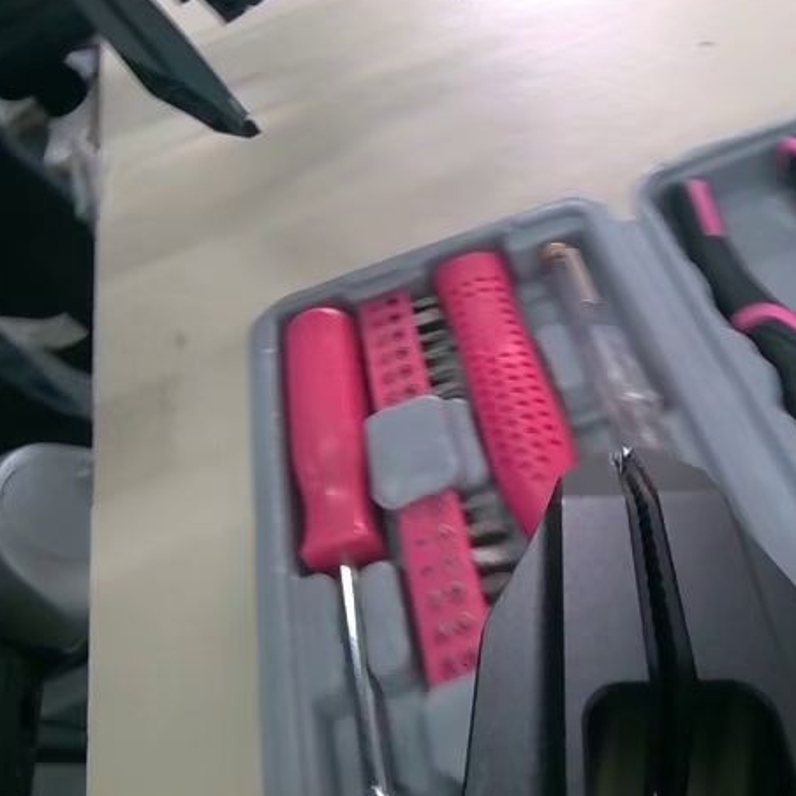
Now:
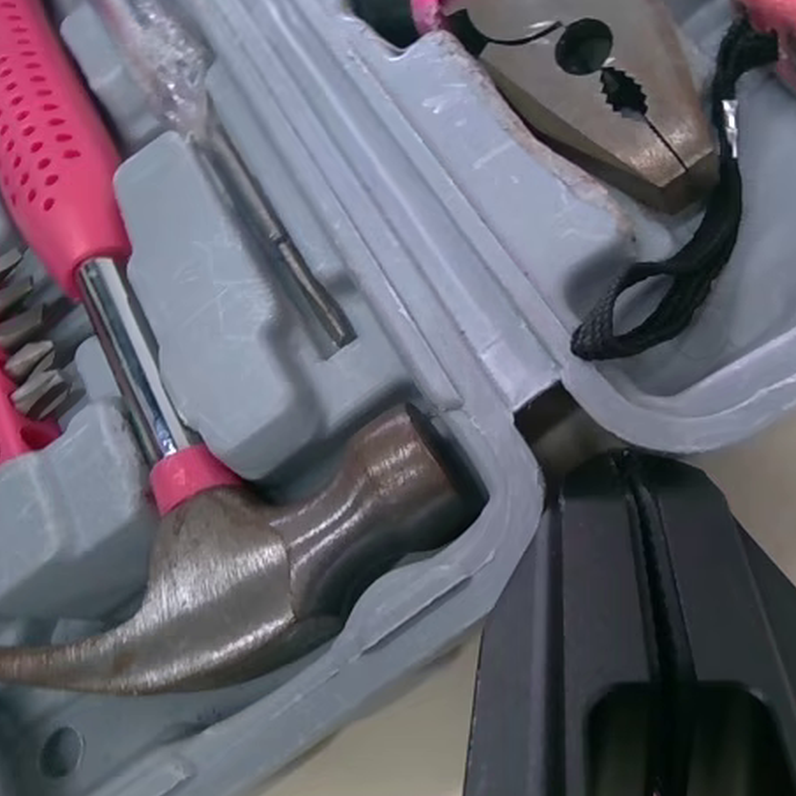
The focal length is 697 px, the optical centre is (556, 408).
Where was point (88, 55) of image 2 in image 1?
[559, 363]
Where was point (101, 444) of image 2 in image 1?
hidden
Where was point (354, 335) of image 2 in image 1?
hidden
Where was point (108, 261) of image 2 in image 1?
hidden
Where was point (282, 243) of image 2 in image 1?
hidden
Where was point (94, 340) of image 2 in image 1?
hidden
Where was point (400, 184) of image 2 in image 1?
out of view
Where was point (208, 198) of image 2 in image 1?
hidden
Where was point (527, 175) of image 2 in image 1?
out of view
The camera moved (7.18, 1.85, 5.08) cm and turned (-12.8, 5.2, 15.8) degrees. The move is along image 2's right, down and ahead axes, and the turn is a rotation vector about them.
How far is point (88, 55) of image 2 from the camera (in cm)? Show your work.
In image 1: (559, 363)
Lens distortion: small
Corrected for the turn = (559, 363) rotated by (12.8, -5.2, -15.8) degrees = (460, 213)
Shift in x = 460 - 88 = 372 px
Pixels from centre = 460 - 556 = -96 px
Depth = (focal length · move right - pixels from centre · move ahead) / shift = (697 · 7.18 - (-96) · 5.08) / 372 = (5004.46 - (-487.68)) / 372 = 5492.14 / 372 = 14.8 cm
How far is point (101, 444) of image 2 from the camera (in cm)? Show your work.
In image 1: hidden, so can't triangulate
Depth ≈ 11.0 cm
